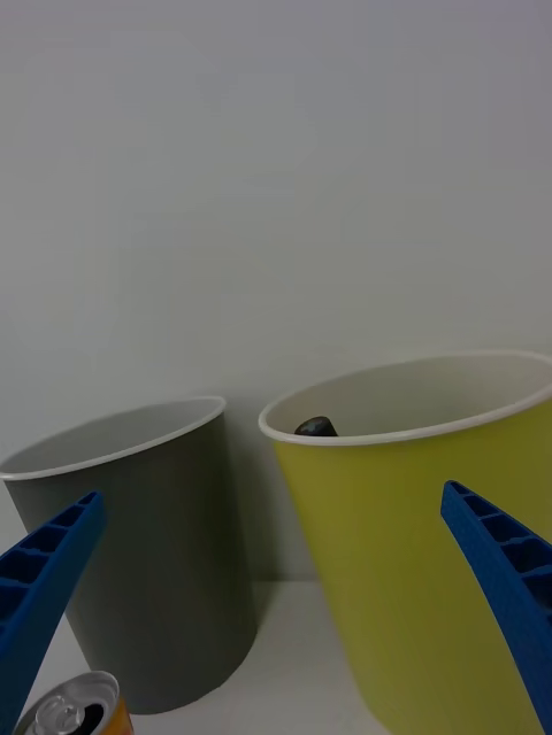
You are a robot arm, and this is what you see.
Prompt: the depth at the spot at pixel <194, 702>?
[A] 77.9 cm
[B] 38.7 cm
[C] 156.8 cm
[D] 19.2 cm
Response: B

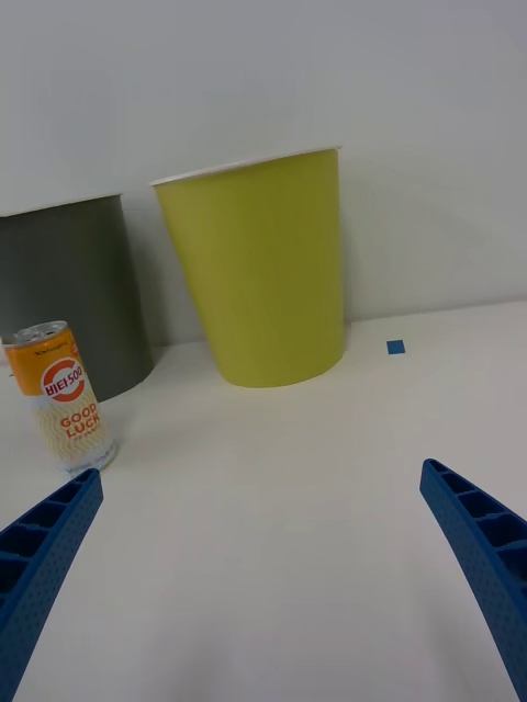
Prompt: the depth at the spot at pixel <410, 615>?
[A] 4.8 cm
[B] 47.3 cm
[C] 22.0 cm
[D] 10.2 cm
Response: C

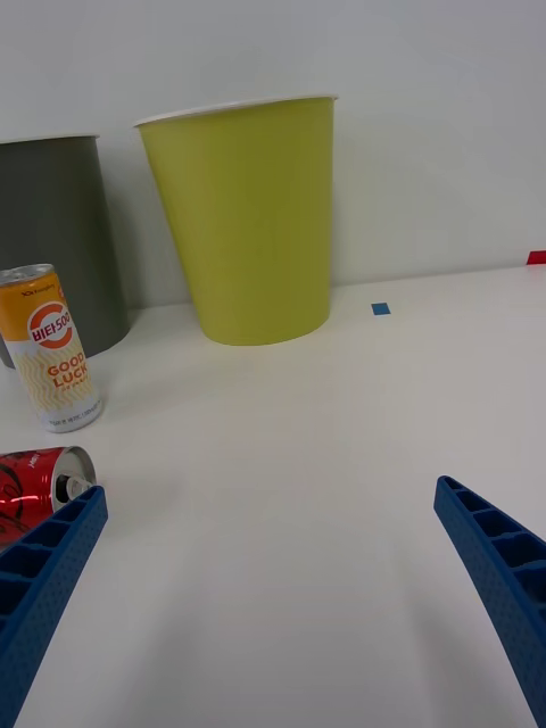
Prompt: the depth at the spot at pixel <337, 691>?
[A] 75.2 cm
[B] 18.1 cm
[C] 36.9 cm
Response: B

